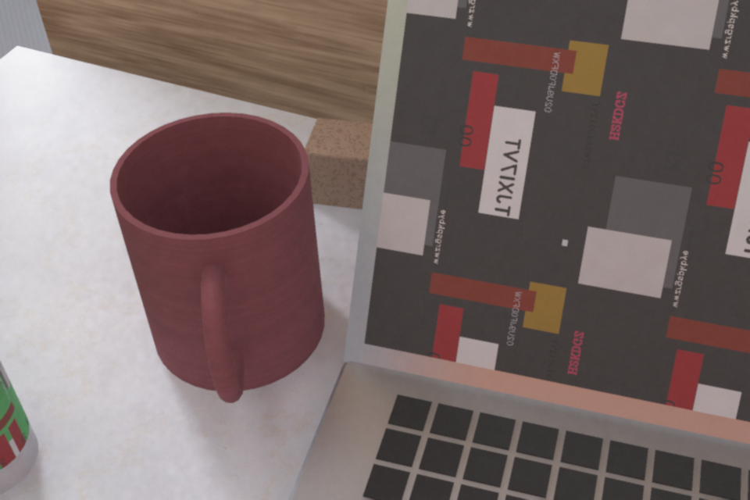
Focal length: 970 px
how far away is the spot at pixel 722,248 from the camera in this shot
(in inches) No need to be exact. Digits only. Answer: 16
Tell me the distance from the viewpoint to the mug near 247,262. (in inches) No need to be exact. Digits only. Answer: 16
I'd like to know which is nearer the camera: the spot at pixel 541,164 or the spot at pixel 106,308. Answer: spot at pixel 541,164
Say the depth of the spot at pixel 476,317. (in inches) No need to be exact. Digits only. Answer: 17
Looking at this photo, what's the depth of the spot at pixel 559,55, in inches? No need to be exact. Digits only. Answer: 16
